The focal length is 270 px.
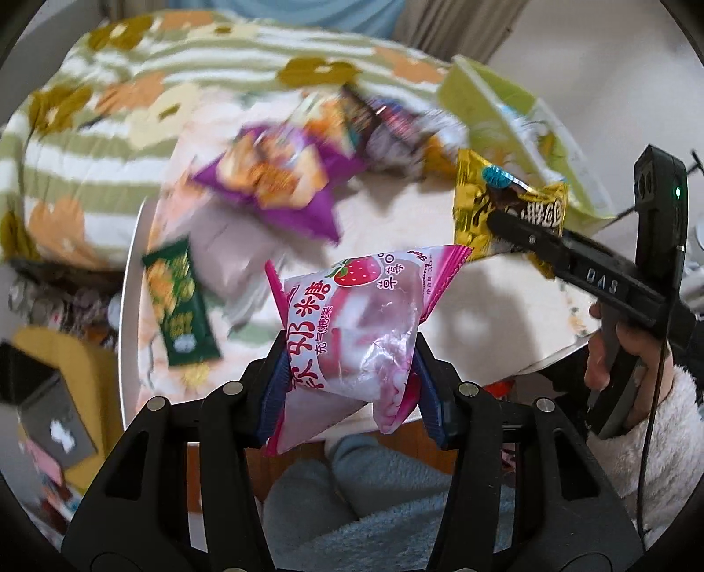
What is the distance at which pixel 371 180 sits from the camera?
315mm

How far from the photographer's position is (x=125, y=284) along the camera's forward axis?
154 millimetres

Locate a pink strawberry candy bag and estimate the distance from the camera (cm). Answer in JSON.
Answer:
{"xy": [352, 325], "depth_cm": 10.2}

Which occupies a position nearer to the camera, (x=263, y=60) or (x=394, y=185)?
(x=394, y=185)

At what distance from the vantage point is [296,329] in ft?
0.342

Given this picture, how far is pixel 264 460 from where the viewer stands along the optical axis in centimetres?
63.9

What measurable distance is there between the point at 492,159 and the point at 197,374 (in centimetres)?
40.6

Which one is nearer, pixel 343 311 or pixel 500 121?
pixel 343 311

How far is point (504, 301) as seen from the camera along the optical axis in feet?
0.993

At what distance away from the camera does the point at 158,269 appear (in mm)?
183

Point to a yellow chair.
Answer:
(89,382)

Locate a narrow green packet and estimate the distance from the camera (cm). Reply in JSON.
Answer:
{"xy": [180, 303], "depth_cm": 18.1}

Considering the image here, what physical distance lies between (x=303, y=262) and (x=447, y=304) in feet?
0.510

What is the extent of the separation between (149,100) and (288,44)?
530mm

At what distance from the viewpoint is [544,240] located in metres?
0.136

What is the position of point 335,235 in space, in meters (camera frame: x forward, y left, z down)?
(0.209, 0.012, -0.027)

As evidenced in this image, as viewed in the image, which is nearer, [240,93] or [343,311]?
[343,311]

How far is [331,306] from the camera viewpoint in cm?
10.8

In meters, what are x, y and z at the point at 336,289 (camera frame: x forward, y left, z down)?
(0.112, 0.006, 0.008)

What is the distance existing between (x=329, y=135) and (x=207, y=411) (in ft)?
0.901
